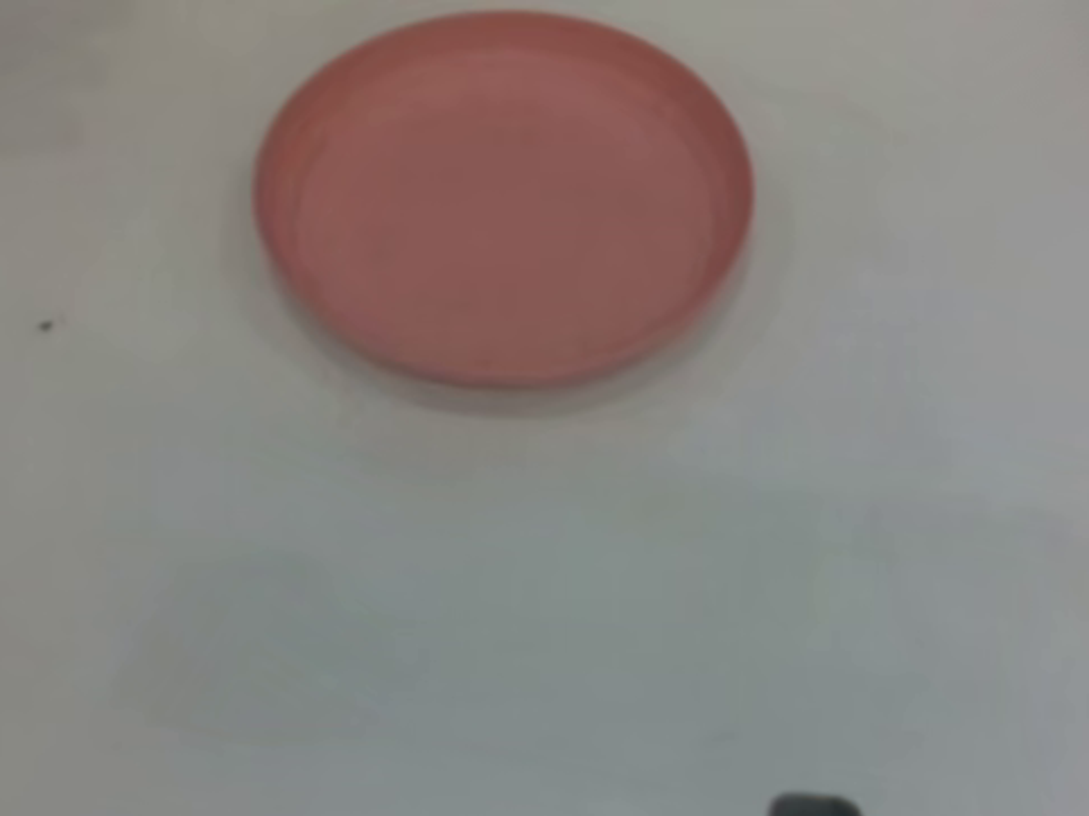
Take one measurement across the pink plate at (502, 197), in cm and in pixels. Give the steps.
True span ≈ 20.1 cm
Opposite edges: (256, 198), (751, 198)
Span in pixels = 751 − 256 = 495 px
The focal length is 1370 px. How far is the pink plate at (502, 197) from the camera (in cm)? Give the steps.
Distance = focal length × true span / span in pixels = 1370 × 20.1 / 495 = 55.6 cm
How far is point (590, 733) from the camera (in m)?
0.458
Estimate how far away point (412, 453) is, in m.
0.516
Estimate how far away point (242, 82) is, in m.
0.616
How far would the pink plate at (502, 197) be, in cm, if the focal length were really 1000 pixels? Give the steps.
Distance = focal length × true span / span in pixels = 1000 × 20.1 / 495 = 40.6 cm
